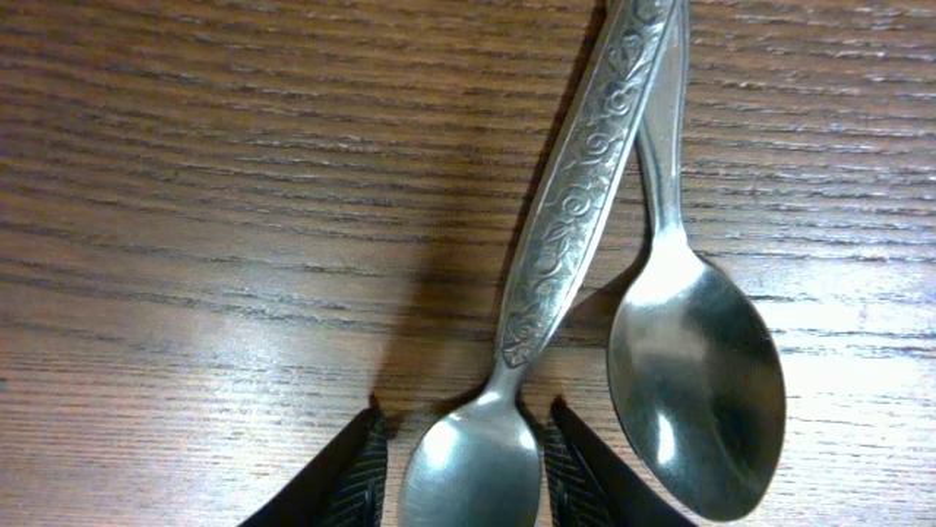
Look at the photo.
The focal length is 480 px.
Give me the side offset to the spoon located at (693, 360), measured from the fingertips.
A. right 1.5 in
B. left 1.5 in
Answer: A
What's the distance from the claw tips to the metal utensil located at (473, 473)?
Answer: 0.3 in.
